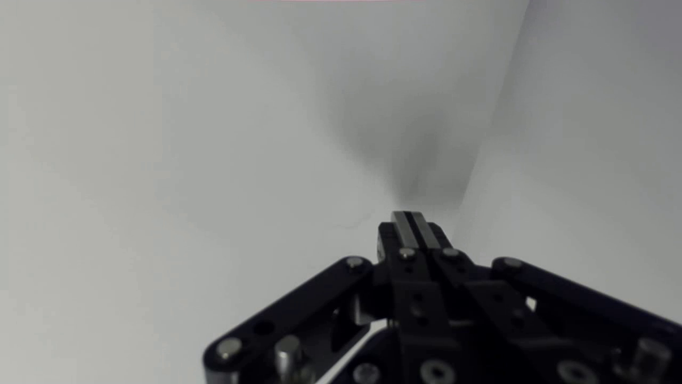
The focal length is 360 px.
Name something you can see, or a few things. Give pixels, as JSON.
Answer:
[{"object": "door", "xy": [213, 160]}]

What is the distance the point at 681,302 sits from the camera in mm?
469
